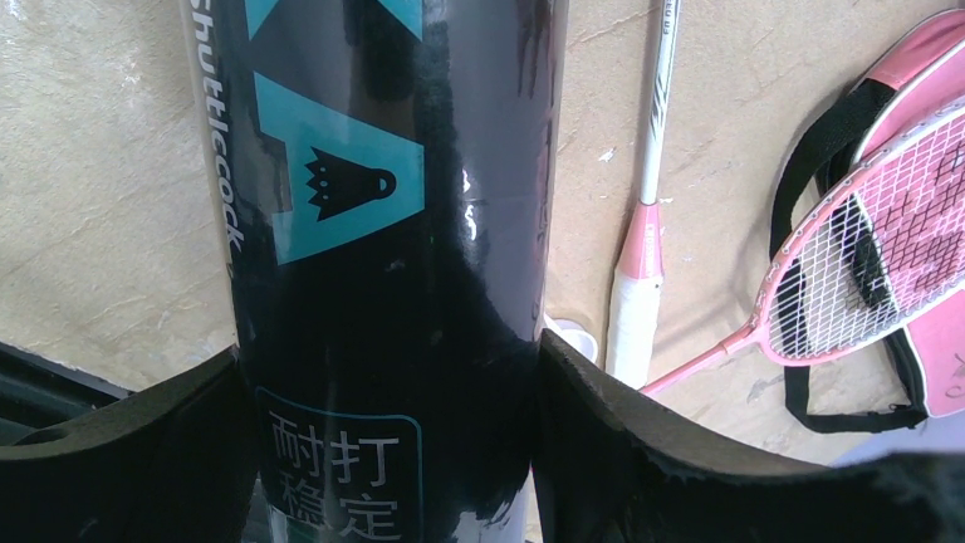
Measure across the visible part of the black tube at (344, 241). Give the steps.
Physical size ≈ 6.1 cm
Edge pixels: (225, 241), (545, 241)
Size in pixels = 545 − 225 = 320 px
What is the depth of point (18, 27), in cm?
14.5
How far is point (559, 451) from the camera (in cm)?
11.7
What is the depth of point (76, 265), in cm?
19.1
